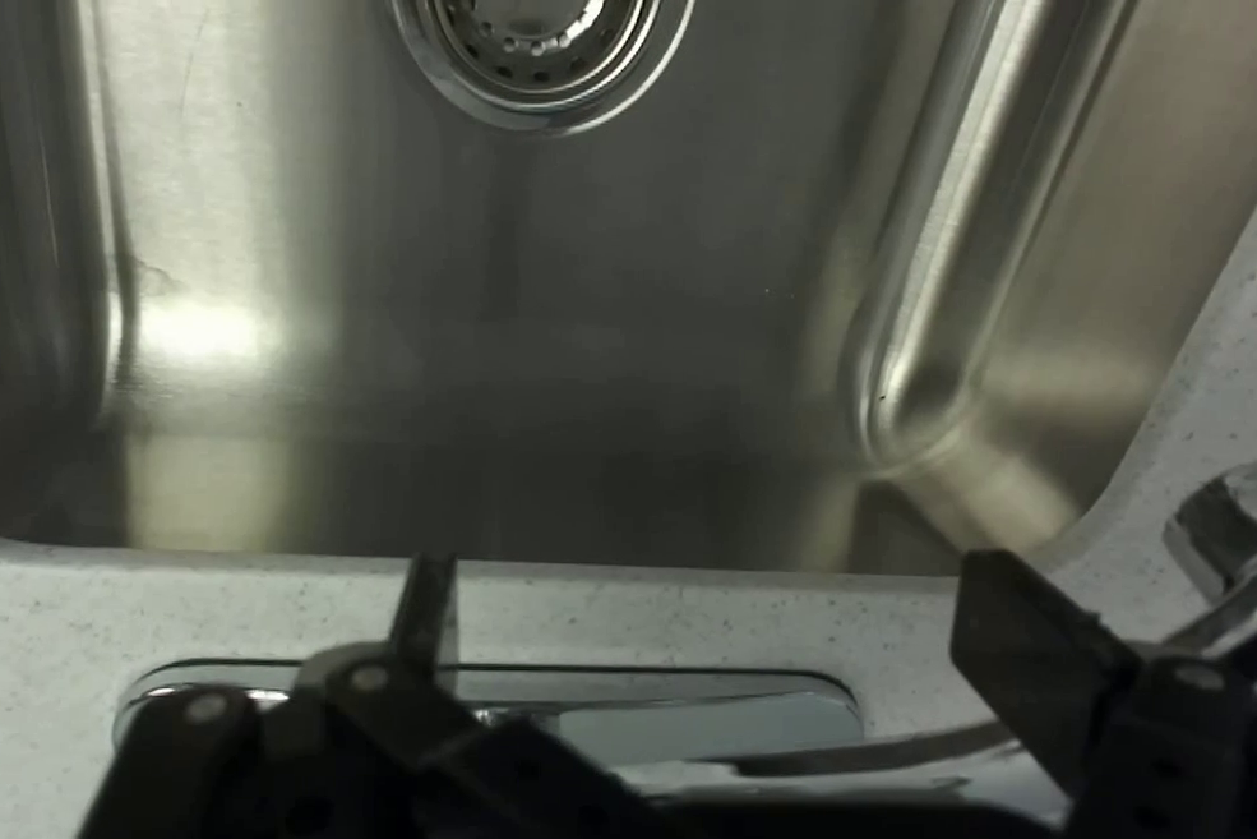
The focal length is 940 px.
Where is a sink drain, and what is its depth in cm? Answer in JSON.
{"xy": [539, 61], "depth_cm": 37.1}
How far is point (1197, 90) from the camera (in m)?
0.29
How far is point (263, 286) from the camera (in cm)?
39.4
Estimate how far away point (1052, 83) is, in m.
0.36
